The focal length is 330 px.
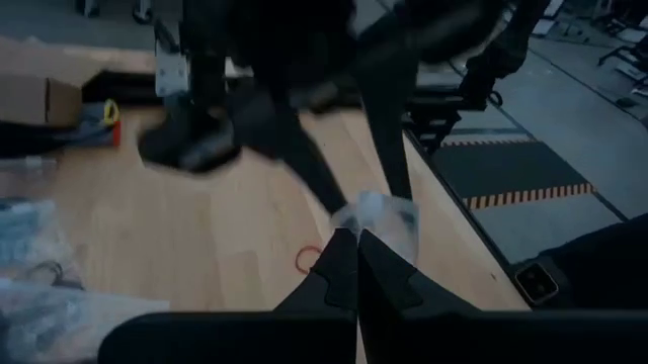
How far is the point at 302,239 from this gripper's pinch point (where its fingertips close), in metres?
0.315

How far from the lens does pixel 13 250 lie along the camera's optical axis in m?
0.316

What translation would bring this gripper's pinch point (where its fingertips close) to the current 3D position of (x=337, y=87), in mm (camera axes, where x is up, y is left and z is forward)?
(68, 4, 56)

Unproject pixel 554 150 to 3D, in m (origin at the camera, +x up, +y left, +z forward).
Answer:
(0.246, -1.618, 2.300)

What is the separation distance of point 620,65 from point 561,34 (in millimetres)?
861

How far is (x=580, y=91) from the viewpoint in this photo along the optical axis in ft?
10.955

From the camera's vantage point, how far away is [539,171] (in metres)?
2.043

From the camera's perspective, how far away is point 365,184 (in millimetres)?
518

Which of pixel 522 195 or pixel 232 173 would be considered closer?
pixel 232 173

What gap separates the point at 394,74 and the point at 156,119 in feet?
1.523

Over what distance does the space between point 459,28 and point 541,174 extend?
225.8cm

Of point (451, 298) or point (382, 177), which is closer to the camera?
point (451, 298)

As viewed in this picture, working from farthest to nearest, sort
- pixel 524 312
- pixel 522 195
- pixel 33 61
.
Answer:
pixel 522 195
pixel 33 61
pixel 524 312

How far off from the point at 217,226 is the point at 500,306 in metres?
0.373

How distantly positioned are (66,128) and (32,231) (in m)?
0.151

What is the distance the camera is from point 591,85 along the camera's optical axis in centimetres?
346.4

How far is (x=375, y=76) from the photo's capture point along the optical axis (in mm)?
152

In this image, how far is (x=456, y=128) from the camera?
216.8 cm

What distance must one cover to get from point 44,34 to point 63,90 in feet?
6.851

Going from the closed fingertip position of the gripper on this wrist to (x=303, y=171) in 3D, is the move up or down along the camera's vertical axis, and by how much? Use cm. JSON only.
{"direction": "up", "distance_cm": 2.5}

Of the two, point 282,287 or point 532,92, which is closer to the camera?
point 282,287

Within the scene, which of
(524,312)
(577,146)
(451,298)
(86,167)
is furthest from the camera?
(577,146)

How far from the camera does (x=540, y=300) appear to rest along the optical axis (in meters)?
0.415

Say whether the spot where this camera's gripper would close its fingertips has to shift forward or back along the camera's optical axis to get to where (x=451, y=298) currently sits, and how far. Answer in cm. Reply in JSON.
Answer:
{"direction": "back", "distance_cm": 4.7}

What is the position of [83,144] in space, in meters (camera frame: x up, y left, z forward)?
(0.054, 0.323, 0.432)

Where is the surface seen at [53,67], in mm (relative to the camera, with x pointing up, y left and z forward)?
(164, 381, 452)

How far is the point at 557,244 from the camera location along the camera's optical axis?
63.85 inches
